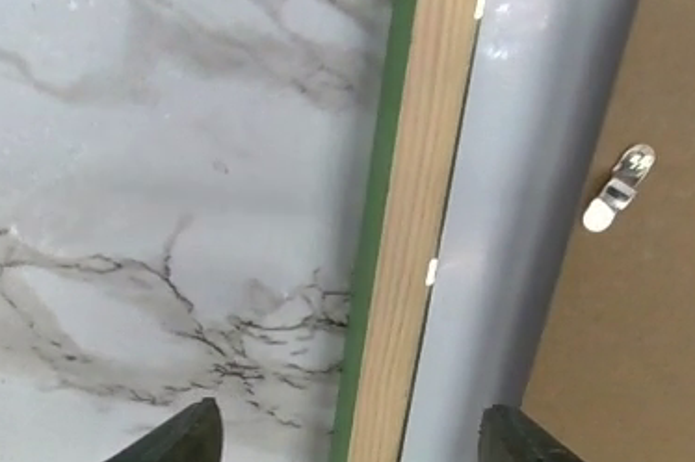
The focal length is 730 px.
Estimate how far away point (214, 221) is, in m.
0.20
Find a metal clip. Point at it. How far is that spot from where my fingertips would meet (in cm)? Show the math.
Where the fingertips would meet: at (354, 423), depth ~ 14.9 cm
Metal clip: at (634, 164), depth ~ 19.3 cm
Ahead = object depth - fingertip depth = 19.3 - 14.9 = 4.4 cm
Right of the fingertips ~ 7.3 cm
Down from the fingertips ~ -6.3 cm
Distance = sqrt(ahead**2 + right**2 + down**2) = sqrt(4.4**2 + 7.3**2 + (-6.3)**2) = 10.6 cm
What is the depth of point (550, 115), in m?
0.21
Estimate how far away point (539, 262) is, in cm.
22.6
